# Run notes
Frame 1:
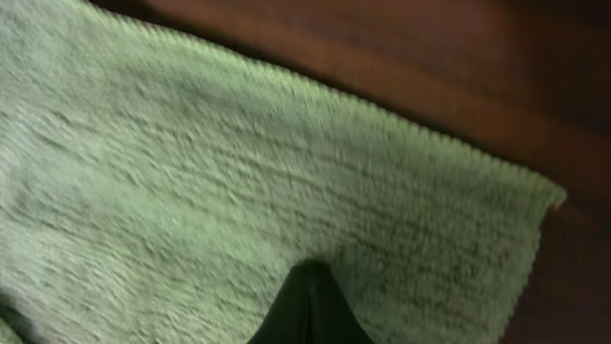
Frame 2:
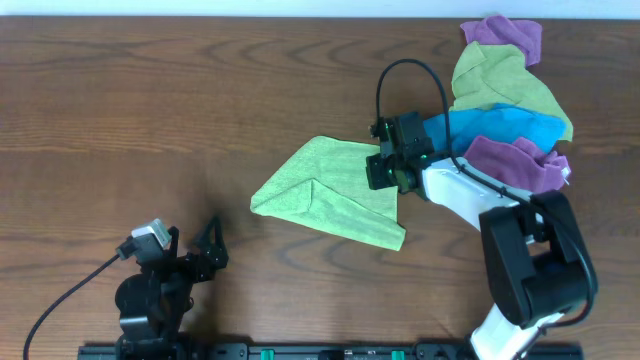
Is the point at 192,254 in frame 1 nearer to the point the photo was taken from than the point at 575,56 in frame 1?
no
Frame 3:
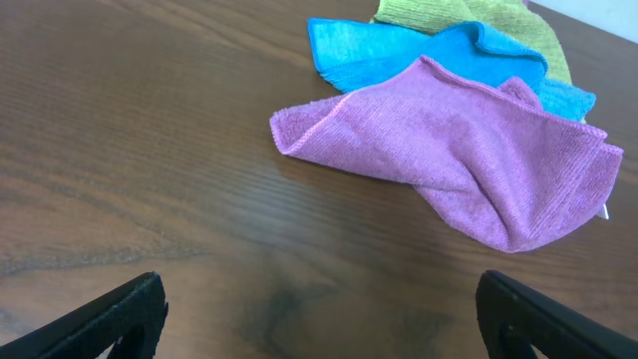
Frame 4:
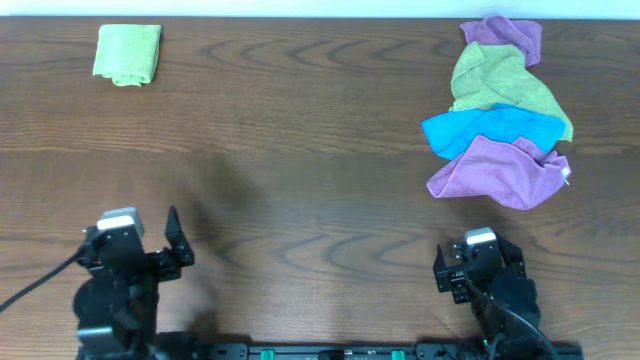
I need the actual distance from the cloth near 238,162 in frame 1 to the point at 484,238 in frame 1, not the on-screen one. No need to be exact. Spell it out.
seventy-four millimetres
